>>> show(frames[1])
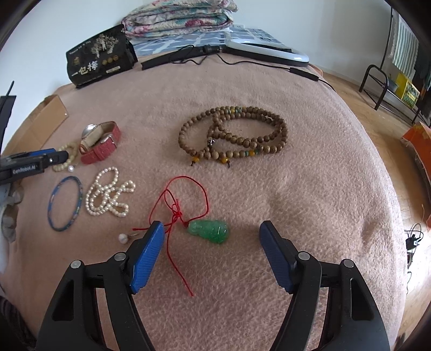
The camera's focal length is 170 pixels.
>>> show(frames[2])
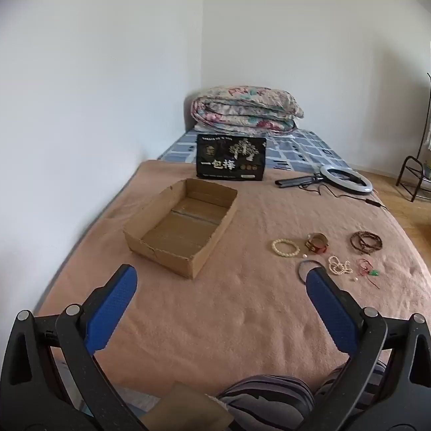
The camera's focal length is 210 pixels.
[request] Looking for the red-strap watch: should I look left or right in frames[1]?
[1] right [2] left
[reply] 2
